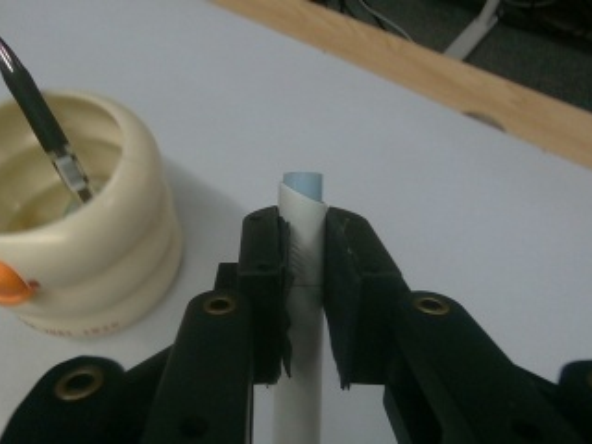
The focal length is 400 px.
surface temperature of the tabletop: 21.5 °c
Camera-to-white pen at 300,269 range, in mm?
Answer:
Approx. 91 mm
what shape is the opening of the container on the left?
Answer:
its opening is round.
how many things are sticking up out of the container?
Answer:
just one
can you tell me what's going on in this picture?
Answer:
a black gripper is holding a white stick-like object with a light blue end over a pale tabletop, next to a cream pot with a dark-handled thing in it.
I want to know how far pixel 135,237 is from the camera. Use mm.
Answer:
Approx. 167 mm
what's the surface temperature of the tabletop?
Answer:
the tabletop's surface is at 21.5 °c.
